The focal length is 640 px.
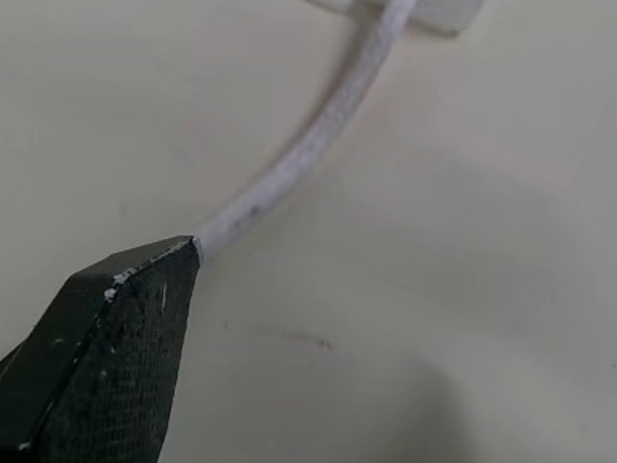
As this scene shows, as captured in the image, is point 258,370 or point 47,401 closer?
point 47,401

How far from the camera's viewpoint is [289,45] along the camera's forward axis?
0.522 ft

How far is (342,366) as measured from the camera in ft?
0.396

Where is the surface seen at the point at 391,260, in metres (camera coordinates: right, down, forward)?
(0.018, 0.006, 0.132)

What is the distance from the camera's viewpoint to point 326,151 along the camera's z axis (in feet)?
0.471

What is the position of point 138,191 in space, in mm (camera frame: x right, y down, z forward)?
(-34, -8, 129)

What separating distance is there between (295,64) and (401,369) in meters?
0.079

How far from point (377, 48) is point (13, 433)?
0.403 ft

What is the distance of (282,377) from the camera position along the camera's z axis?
11.7cm

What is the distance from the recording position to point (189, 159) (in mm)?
136

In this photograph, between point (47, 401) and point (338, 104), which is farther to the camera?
point (338, 104)

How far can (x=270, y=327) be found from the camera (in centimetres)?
12.1

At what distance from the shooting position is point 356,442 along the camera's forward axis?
11.4cm

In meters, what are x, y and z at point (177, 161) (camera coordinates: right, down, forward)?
(-0.027, -0.015, 0.135)

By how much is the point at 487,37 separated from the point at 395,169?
5.7 cm

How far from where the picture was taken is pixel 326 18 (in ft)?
0.544

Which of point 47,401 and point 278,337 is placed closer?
point 47,401

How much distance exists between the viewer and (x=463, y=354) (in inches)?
4.90
